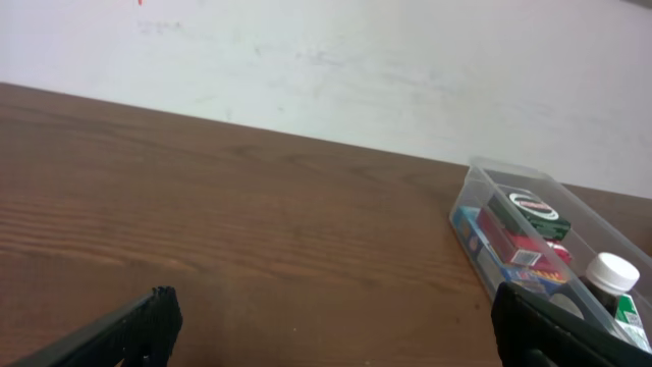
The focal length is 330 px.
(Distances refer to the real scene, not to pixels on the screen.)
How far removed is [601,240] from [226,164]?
0.475 m

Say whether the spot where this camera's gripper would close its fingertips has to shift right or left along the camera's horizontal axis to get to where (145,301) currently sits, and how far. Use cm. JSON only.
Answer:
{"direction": "left", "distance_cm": 4.4}

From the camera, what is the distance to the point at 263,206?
16.18 inches

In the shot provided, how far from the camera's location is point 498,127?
2.155 feet

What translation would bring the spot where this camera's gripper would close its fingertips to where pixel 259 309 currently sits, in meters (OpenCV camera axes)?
(-0.058, 0.075, 0.190)

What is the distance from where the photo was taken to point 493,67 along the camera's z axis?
590 millimetres

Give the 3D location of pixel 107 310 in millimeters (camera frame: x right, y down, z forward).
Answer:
(-169, 97, 252)

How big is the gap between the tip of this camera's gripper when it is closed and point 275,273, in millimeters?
241

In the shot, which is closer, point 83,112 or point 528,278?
point 528,278

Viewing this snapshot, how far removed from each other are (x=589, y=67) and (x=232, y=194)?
2.236 ft

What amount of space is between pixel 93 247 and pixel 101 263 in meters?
0.023

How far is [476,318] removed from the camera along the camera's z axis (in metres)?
0.338

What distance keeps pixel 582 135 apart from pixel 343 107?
1.704 feet

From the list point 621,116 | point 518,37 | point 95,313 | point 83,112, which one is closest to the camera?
point 95,313

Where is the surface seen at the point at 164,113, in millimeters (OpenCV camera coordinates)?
(-276, -119, 557)

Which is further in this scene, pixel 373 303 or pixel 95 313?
pixel 373 303

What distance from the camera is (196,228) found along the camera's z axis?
1.148 ft

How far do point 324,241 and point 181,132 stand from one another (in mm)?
303

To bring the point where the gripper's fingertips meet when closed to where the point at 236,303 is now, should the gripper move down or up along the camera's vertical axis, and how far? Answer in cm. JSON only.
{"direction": "down", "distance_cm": 6.9}

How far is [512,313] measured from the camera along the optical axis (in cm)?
8.4

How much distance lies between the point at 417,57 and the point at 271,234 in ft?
1.305

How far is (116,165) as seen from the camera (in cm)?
40.7

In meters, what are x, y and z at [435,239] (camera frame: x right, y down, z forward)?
(0.144, 0.073, 0.442)

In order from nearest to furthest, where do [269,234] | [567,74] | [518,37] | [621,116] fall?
[269,234] < [518,37] < [567,74] < [621,116]

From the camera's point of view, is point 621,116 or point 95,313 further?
point 621,116

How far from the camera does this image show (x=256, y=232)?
366 millimetres

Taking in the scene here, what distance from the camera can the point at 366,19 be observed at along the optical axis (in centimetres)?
52.4
